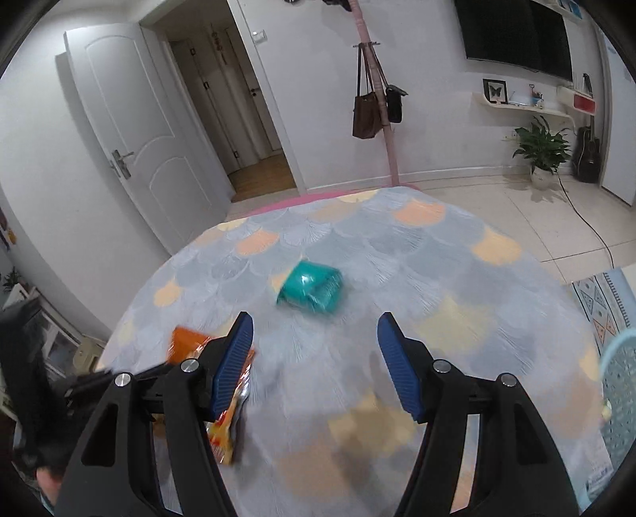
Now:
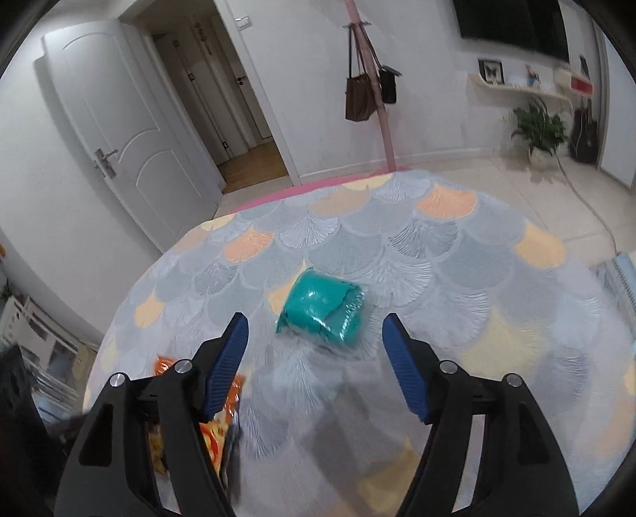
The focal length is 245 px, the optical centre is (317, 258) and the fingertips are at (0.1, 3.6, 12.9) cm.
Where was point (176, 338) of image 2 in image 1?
[193, 314]
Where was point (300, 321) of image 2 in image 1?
[294, 296]
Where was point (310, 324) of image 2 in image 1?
[302, 298]
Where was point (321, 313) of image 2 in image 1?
[310, 291]
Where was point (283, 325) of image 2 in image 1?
[281, 299]
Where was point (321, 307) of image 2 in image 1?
[311, 286]
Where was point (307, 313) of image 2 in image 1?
[300, 290]
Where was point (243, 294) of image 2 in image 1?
[251, 280]
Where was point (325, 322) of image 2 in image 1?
[313, 296]
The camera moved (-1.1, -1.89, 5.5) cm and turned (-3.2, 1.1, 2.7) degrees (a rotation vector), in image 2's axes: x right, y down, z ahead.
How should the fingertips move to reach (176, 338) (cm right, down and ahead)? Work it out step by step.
In image 1: (193, 314)
Lens distortion: too large to triangulate
Depth by eye ≈ 19.4 cm
Right of the camera ≈ -13.3 cm
Down from the camera ≈ 7.5 cm
Offset = (right, down, depth) − fingertips = (-13.3, 7.5, 19.4) − (0.1, 3.6, 12.9) = (-13.4, 3.9, 6.5) cm
Between the fingers? no
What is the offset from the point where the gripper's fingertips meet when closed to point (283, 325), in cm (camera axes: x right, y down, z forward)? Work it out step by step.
In image 1: (281, 299)
Lens distortion: small
With the camera's turn undone = (281, 299) rotated by (3.2, -1.1, -2.7) degrees = (278, 287)
Shift in y = 287 − 325 = -38 px
Pixels from centre = 287 − 258 = 29 px
Depth = (focal length × move down − pixels from centre × move ahead) ÷ shift = (245 × (-1.89) − 29 × 5.5) ÷ (-38) = (-463.05 − 159.5) ÷ (-38) = -622.55 ÷ (-38) = 16.4 cm
Right of the camera ≈ -2.4 cm
Down from the camera ≈ 4.6 cm
Offset = (right, down, depth) − fingertips = (-2.4, 4.6, 16.4) − (0.1, 3.6, 12.9) = (-2.5, 1.0, 3.5) cm
Between the fingers? no
